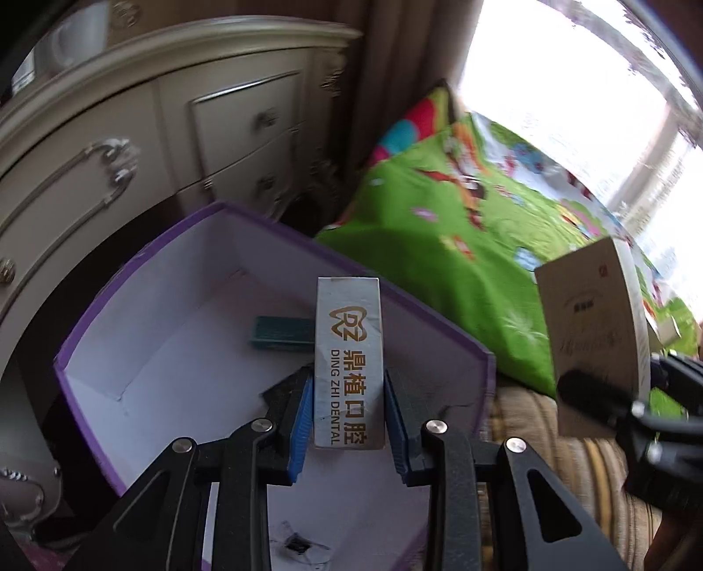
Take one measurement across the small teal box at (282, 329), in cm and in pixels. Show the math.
Physical size ≈ 3.4 cm
Endpoints: (282, 350), (283, 317)
Apparent size = √((283 − 282)² + (350 − 317)²) = 33 px
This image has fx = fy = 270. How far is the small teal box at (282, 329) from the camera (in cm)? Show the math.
Depth = focal length × physical size / apparent size = 270 × 3.4 / 33 = 27.8 cm
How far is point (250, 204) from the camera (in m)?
0.384
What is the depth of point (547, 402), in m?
0.172
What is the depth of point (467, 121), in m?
0.382
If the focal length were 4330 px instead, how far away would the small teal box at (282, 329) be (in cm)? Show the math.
Depth = focal length × physical size / apparent size = 4330 × 3.4 / 33 = 446.1 cm
